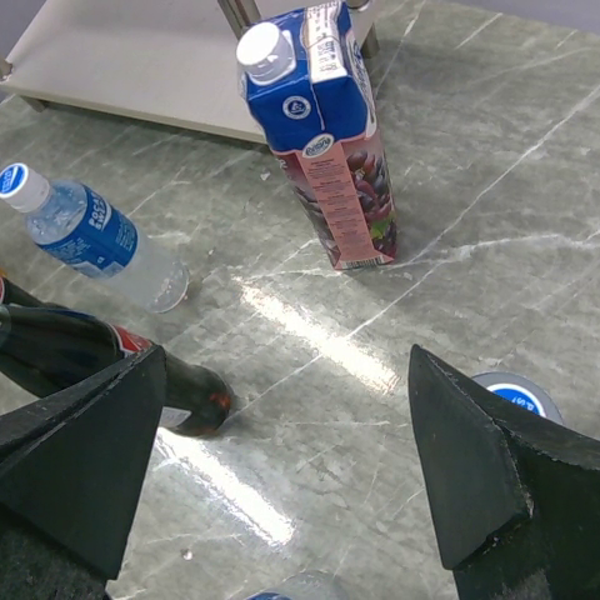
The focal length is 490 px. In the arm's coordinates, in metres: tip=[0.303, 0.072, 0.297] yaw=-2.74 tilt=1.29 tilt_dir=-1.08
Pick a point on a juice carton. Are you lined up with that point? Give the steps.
Juice carton: pixel (305, 84)
Where the gripper would land if it went straight down: (402, 451)
Gap right in the image ≈ -0.013 m
Gap up in the image ≈ 0.174 m
Image right, in the arm's axes = (cos(yaw), sin(yaw)) = (cos(-2.74), sin(-2.74)) = (-0.920, -0.391)
Image up, in the arm's axes = (-sin(yaw), cos(yaw)) = (0.391, -0.920)
Move = gap right * image right + gap up * image up = -0.013 * (-0.920, -0.391) + 0.174 * (0.391, -0.920) = (0.080, -0.155) m
New position = tip + move = (0.303, 0.072) + (0.080, -0.155) = (0.383, -0.083) m
Length of the move = sqrt(0.080^2 + (-0.155)^2) = 0.174 m
Lined up (within 0.02 m)? 0.174 >= 0.02, so no
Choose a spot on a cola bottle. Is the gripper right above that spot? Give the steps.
Cola bottle: pixel (46, 349)
Where the gripper would land if it went straight down: (402, 451)
Gap right in the image ≈ -0.170 m
Gap up in the image ≈ 0.038 m
Image right, in the arm's axes = (cos(yaw), sin(yaw)) = (cos(-2.74), sin(-2.74)) = (-0.920, -0.391)
Image up, in the arm's axes = (-sin(yaw), cos(yaw)) = (0.391, -0.920)
Move = gap right * image right + gap up * image up = -0.170 * (-0.920, -0.391) + 0.038 * (0.391, -0.920) = (0.171, 0.032) m
New position = tip + move = (0.303, 0.072) + (0.171, 0.032) = (0.474, 0.104) m
Length of the move = sqrt(0.171^2 + 0.032^2) = 0.174 m
Lined up (within 0.02 m)? 0.174 >= 0.02, so no
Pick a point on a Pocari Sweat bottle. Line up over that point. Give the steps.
Pocari Sweat bottle: pixel (71, 221)
Where the gripper would land if it went straight down: (402, 451)
Gap right in the image ≈ -0.222 m
Gap up in the image ≈ 0.160 m
Image right, in the arm's axes = (cos(yaw), sin(yaw)) = (cos(-2.74), sin(-2.74)) = (-0.920, -0.391)
Image up, in the arm's axes = (-sin(yaw), cos(yaw)) = (0.391, -0.920)
Move = gap right * image right + gap up * image up = -0.222 * (-0.920, -0.391) + 0.160 * (0.391, -0.920) = (0.267, -0.060) m
New position = tip + move = (0.303, 0.072) + (0.267, -0.060) = (0.570, 0.012) m
Length of the move = sqrt(0.267^2 + (-0.060)^2) = 0.274 m
Already lined up (within 0.02 m)? 0.274 >= 0.02, so no
